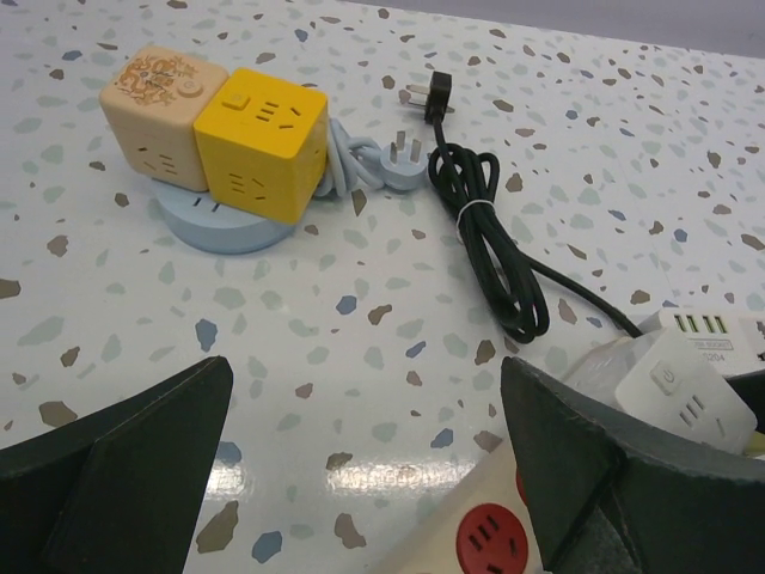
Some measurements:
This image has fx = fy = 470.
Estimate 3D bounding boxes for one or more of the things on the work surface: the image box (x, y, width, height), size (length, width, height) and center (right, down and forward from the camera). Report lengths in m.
light blue round base: [146, 178, 148, 77]; [0.092, 0.028, 0.029]; [-0.109, -0.038, 0.307] m
coiled black power cable: [428, 114, 214, 229]; [0.198, 0.080, 0.046]; [0.086, -0.039, 0.330] m

